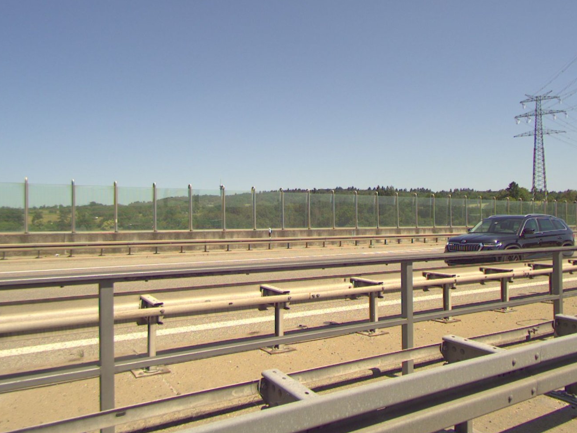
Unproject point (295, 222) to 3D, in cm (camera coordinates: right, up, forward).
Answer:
(40, -40, 2788)

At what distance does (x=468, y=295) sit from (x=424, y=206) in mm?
27393

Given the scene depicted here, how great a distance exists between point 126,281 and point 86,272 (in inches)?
109

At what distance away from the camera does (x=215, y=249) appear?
2289cm

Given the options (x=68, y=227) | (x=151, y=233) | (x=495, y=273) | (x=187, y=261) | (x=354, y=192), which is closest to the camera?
(x=495, y=273)

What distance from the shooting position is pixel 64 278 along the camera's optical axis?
11245 mm

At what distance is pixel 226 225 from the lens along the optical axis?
82.9 ft

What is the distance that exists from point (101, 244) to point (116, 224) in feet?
5.95

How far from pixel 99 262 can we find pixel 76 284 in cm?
657

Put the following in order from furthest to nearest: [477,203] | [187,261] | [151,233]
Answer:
[477,203] > [151,233] > [187,261]

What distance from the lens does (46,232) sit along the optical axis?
66.1 feet

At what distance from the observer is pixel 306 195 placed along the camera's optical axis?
28.3 m

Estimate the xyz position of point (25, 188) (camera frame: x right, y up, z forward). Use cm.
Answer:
(-1225, 123, 1981)

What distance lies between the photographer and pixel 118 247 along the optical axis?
21916 mm

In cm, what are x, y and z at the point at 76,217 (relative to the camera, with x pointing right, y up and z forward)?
(-1040, -3, 2091)

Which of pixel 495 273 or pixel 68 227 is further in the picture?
pixel 68 227

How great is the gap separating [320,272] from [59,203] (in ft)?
48.2

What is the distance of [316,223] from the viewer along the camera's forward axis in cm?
2875

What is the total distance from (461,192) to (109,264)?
100 feet

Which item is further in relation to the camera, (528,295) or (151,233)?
(151,233)

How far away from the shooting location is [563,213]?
4565cm

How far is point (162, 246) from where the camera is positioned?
2304cm

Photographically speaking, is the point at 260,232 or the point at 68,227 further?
the point at 260,232
